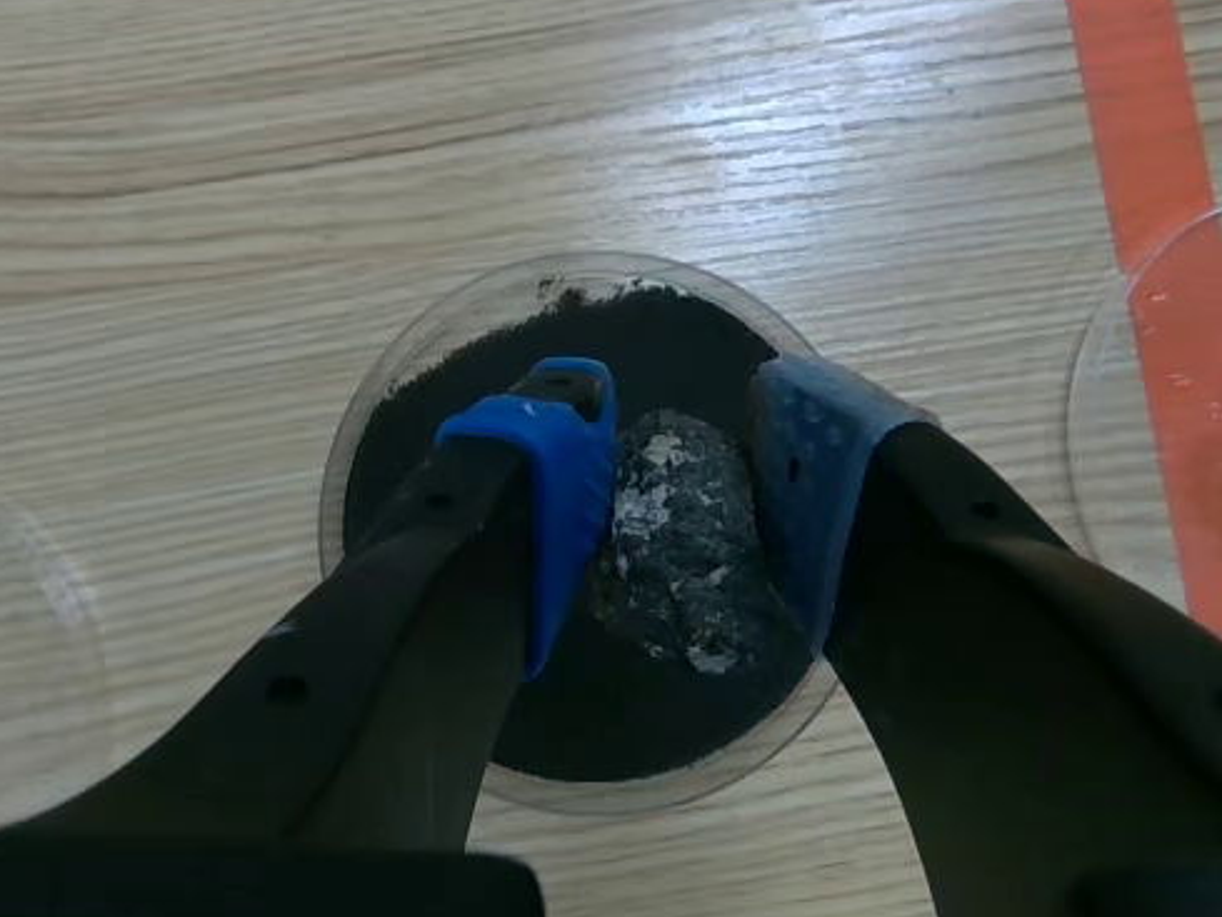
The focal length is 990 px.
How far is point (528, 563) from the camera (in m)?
0.122
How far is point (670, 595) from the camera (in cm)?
14.0
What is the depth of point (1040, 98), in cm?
18.3
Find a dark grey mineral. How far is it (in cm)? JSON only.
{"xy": [683, 545], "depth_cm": 14.0}
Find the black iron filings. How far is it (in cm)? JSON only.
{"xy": [648, 341], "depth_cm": 17.3}
